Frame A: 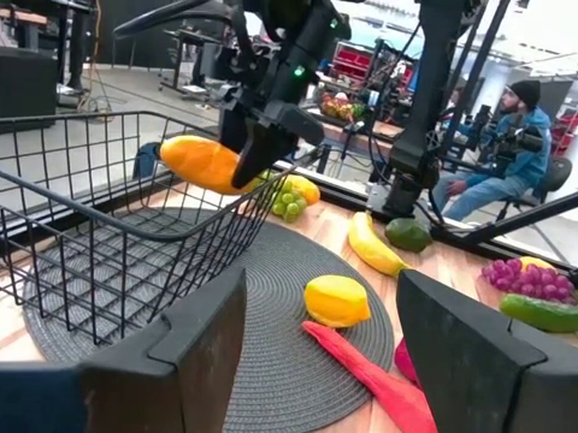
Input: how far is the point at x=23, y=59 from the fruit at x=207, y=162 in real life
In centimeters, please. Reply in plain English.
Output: roughly 309.7 cm
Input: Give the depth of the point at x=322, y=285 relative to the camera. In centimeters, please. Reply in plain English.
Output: The point at x=322, y=285 sits about 40.3 cm away.
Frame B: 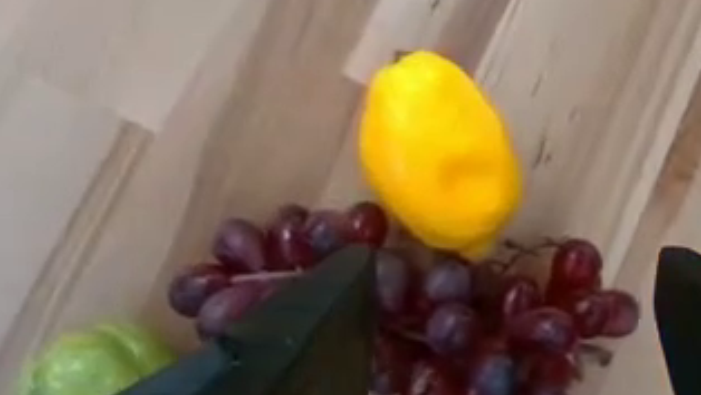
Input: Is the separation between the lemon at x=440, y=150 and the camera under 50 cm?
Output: Yes
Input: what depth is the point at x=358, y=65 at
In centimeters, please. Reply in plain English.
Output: That's 26.0 cm.
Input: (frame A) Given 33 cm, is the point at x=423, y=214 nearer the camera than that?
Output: No
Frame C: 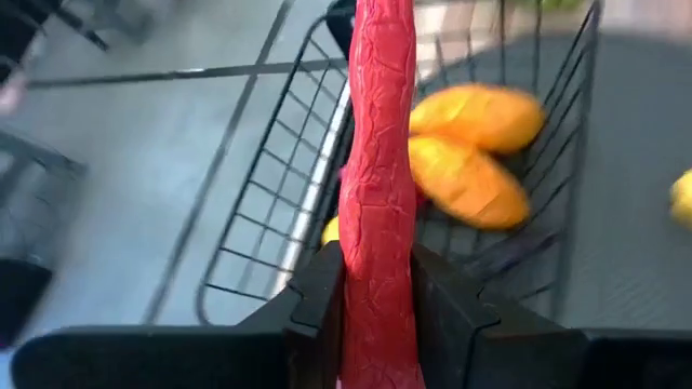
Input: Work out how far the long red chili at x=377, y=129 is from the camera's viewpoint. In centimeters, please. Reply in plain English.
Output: Its depth is about 9.1 cm.
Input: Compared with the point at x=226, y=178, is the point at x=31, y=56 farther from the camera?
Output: Yes
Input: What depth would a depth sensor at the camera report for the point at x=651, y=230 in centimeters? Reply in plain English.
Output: The depth is 25.5 cm.
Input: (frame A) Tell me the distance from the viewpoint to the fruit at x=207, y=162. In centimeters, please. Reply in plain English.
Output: The fruit at x=207, y=162 sits about 33.6 cm away.
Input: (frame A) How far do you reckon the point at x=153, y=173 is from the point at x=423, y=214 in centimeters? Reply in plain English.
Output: 52.2 cm or so.
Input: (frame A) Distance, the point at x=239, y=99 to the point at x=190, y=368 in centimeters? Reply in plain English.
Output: ~34.2 cm
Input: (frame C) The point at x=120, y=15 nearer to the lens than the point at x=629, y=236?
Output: No
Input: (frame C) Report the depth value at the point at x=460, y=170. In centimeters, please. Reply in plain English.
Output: I'd say 27.5 cm.
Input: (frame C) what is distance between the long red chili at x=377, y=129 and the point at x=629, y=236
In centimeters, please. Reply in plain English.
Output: roughly 26.8 cm
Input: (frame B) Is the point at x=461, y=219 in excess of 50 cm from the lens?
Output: No
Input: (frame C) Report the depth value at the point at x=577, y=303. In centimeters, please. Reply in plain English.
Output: 25.7 cm.
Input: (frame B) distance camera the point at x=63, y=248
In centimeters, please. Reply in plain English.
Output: Approximately 24.6 cm.
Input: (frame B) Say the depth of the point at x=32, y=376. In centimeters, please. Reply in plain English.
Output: 23.5 cm or so.
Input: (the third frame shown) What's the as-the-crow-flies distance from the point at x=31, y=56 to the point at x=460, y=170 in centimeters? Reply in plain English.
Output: About 505.0 cm apart.
